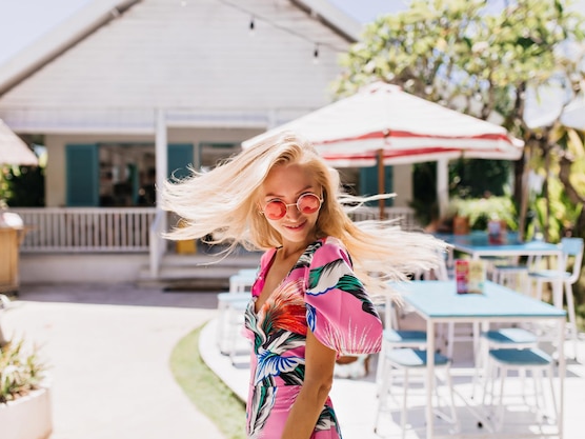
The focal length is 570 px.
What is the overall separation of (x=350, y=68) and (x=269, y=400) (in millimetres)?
9183

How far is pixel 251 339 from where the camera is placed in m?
1.65

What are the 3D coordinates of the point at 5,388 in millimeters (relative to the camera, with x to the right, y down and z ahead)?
(-1771, 1047, 3492)

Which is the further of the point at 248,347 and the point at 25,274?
the point at 25,274

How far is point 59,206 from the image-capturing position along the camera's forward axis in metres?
13.4

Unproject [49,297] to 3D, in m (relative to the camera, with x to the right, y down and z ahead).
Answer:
(-4.25, 1.36, 9.90)

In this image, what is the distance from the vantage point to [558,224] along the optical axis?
8.91 metres

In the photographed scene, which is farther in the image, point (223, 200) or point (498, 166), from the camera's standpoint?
point (498, 166)

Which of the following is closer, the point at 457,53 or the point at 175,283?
the point at 457,53

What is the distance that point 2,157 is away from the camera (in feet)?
22.6

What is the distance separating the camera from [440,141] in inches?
187

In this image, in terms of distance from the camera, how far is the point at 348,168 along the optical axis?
13.7 metres

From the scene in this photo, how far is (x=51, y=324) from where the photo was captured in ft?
25.3

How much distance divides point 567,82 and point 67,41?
9441mm

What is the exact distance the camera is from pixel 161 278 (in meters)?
11.0

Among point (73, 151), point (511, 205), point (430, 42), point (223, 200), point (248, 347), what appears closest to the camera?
point (223, 200)

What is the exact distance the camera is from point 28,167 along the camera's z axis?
14.2 metres

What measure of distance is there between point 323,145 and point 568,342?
11.7 ft

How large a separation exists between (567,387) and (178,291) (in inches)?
288

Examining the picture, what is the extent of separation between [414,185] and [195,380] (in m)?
10.1

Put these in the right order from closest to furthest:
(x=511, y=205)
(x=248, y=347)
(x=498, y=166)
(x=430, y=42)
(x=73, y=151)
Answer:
(x=248, y=347)
(x=430, y=42)
(x=511, y=205)
(x=73, y=151)
(x=498, y=166)

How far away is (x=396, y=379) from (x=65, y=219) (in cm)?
997

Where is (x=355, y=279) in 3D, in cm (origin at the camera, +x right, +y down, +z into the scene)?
(15, 15, 139)
